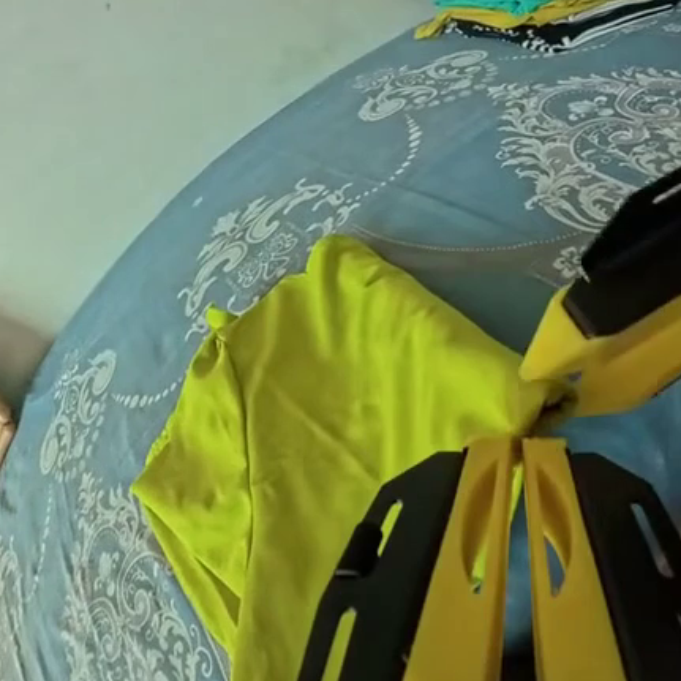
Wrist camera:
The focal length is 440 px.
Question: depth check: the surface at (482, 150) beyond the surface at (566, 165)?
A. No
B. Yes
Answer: B.

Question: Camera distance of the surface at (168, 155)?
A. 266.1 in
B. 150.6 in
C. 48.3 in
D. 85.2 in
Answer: C.

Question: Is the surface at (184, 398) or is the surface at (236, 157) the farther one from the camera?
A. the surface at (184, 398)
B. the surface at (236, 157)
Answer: B.

